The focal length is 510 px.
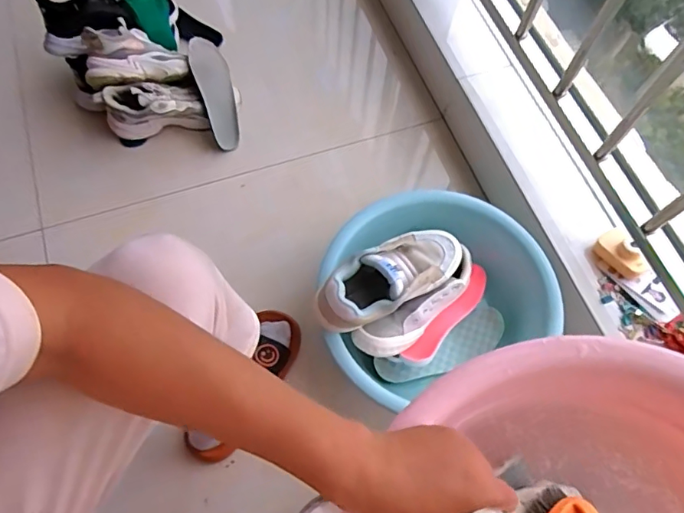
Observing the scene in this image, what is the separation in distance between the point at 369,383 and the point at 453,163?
626mm

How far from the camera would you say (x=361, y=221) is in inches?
32.88

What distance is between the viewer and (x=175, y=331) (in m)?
0.326

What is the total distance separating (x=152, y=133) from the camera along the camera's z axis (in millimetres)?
1007

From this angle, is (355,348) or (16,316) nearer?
(16,316)

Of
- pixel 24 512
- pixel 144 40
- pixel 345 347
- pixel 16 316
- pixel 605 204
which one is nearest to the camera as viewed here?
pixel 16 316

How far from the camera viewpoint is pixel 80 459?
1.283 feet

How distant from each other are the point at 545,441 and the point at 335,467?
0.861ft

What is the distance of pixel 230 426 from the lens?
0.324 m

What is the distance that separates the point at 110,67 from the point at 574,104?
0.796 m

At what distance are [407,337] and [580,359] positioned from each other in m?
0.340

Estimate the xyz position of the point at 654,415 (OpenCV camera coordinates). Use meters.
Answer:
(0.288, 0.146, 0.471)

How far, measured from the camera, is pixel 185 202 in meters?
0.976

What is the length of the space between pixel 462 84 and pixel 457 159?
232 mm

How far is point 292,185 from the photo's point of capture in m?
0.990

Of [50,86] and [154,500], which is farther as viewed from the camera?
[50,86]

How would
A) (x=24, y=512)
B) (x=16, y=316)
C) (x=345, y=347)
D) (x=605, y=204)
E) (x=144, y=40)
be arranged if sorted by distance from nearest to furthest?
(x=16, y=316)
(x=24, y=512)
(x=345, y=347)
(x=605, y=204)
(x=144, y=40)

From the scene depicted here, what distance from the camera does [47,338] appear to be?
0.289m

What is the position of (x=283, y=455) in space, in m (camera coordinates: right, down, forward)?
(-0.037, 0.127, 0.327)

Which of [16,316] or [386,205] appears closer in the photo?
[16,316]

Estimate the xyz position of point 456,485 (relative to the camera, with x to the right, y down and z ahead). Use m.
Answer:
(0.076, 0.152, 0.339)

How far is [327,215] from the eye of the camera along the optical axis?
37.75 inches

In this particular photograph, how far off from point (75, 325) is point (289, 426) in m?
0.143
